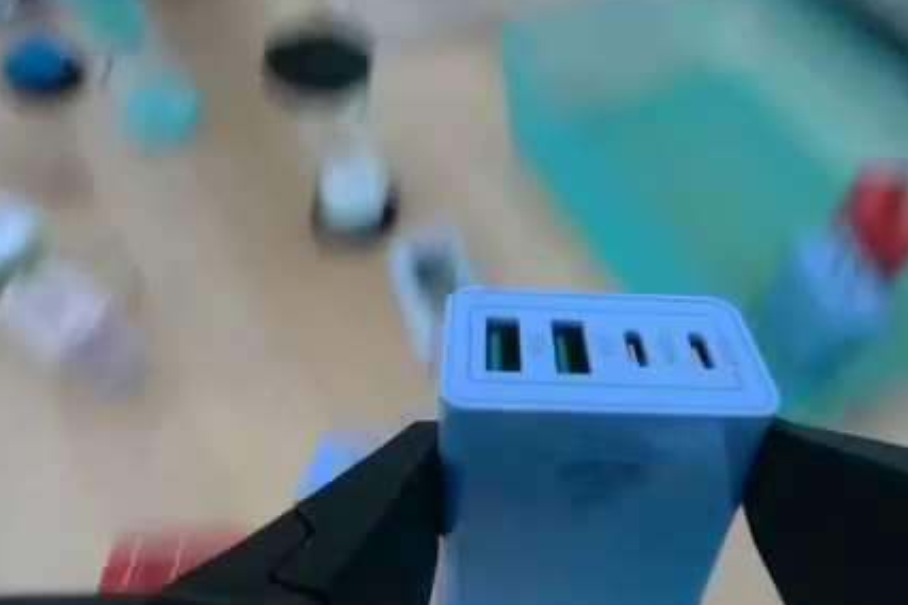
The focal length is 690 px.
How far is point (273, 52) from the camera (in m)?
0.29
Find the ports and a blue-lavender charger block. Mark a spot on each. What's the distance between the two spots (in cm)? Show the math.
Ports: pixel (570, 350), depth ~ 9.6 cm
Blue-lavender charger block: pixel (589, 454), depth ~ 9.0 cm
Offset across the image ~ 1.4 cm
Depth offset = 9.6 - 9.0 = 0.6 cm
Distance = sqrt(offset across the image**2 + depth offset**2) = sqrt(1.4**2 + 0.6**2) = 1.5 cm
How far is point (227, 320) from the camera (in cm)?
33.7
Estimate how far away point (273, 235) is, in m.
0.37
